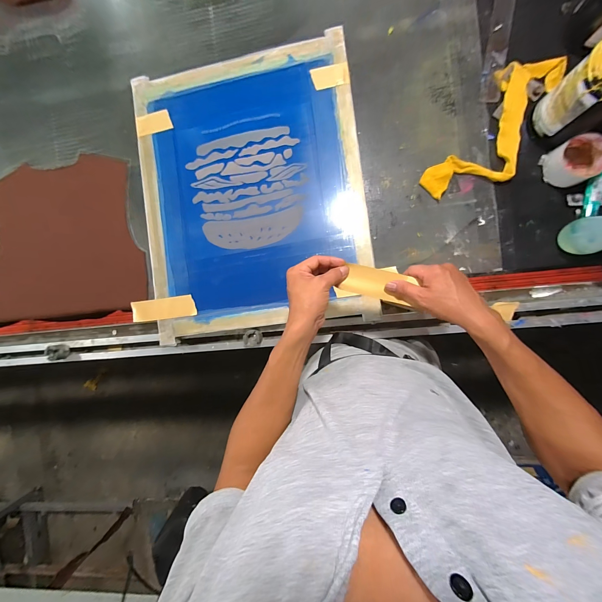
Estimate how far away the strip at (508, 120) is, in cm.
53.7
